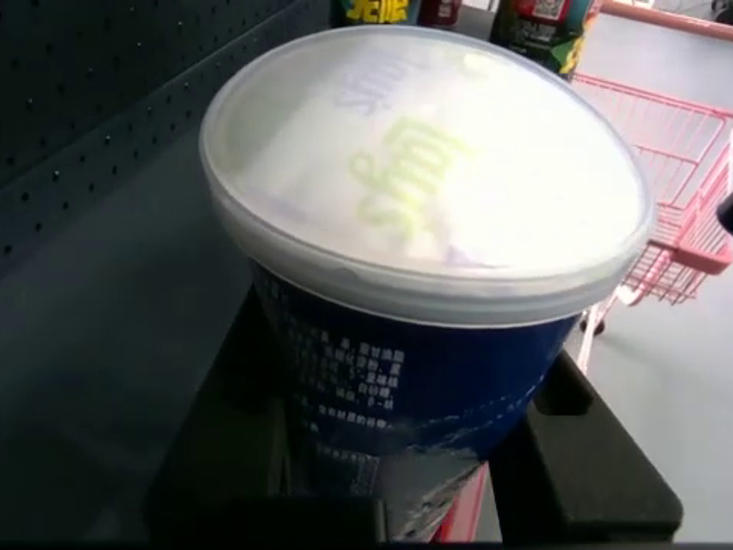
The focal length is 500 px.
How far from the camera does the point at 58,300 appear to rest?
0.306 meters

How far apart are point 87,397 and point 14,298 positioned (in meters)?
0.095

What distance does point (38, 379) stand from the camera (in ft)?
0.870

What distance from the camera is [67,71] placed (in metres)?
0.317

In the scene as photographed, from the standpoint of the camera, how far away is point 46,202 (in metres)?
0.329

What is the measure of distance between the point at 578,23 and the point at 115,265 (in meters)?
0.335

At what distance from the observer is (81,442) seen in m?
0.245

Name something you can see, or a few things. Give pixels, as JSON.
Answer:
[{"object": "pink cart", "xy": [687, 155]}]

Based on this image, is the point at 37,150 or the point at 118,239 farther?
the point at 118,239

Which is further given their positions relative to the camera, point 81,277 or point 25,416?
point 81,277

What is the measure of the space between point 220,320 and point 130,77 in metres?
0.206

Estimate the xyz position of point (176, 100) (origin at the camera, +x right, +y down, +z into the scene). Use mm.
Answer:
(-165, -151, 433)

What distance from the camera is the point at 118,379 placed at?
0.272m

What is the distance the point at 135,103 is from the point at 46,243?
0.128 metres

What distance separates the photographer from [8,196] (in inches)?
11.78

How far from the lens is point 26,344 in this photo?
280 millimetres

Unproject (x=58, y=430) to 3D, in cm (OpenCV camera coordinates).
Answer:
(-15.7, 7.9, 24.8)

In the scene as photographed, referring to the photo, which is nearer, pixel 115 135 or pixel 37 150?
pixel 37 150
